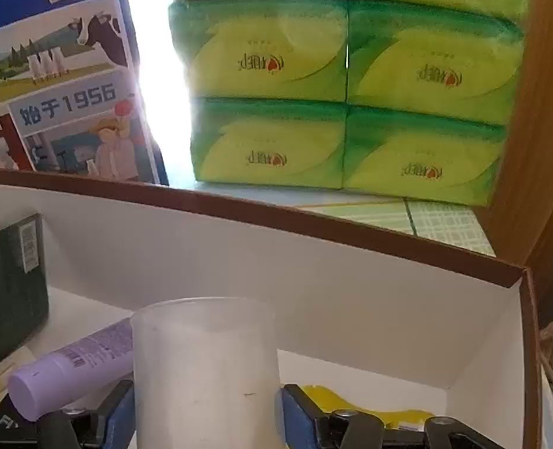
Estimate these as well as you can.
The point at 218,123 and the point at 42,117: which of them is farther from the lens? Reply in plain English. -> The point at 218,123 is farther.
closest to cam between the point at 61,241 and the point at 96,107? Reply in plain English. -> The point at 61,241 is closer to the camera.
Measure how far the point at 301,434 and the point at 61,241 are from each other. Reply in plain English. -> They're about 8.5 inches apart.
